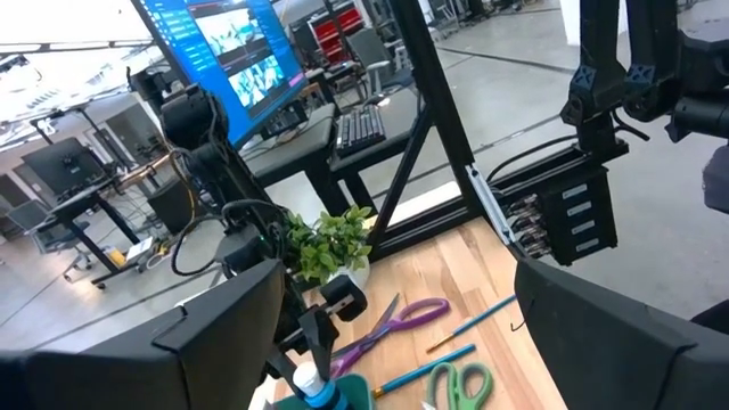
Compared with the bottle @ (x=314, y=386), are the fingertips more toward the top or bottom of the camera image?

top

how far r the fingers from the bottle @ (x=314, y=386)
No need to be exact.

32 centimetres

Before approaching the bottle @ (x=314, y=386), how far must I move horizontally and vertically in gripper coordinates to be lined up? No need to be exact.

left by 7 centimetres, down by 25 centimetres

